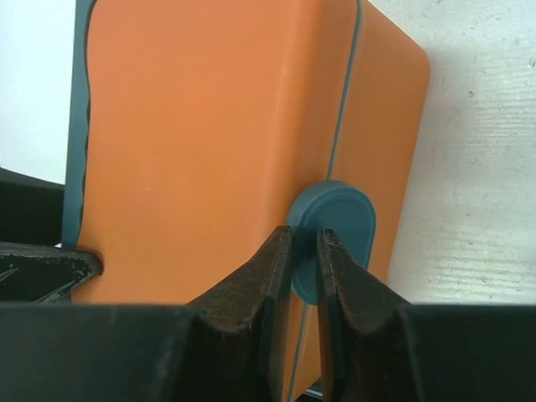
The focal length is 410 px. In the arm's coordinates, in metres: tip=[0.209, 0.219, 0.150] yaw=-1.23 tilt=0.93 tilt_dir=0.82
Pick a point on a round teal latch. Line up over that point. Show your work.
Round teal latch: pixel (332, 207)
Going straight down, the gripper lands at: (422, 197)
Gap right in the picture ≈ 0.007 m (measured in the arm's xy plane; from this camera angle, the point appears left of the landing spot)
Gap up in the picture ≈ 0.010 m (measured in the arm's xy plane; from this camera angle, the point appears below the landing spot)
Picture right, in the arm's axes = (cos(yaw), sin(yaw)) = (cos(-1.23), sin(-1.23)) = (0.334, -0.942)
Picture up, in the arm's axes = (-sin(yaw), cos(yaw)) = (0.942, 0.334)
Move = gap right × picture right + gap up × picture up = 0.007 × (0.334, -0.942) + 0.010 × (0.942, 0.334) = (0.012, -0.003) m
Target = tip + move = (0.209, 0.219) + (0.012, -0.003) = (0.221, 0.216) m
Length of the move = √(0.012² + (-0.003)²) = 0.012 m
Lined up before moving (within 0.02 m)? 0.012 < 0.02, so yes
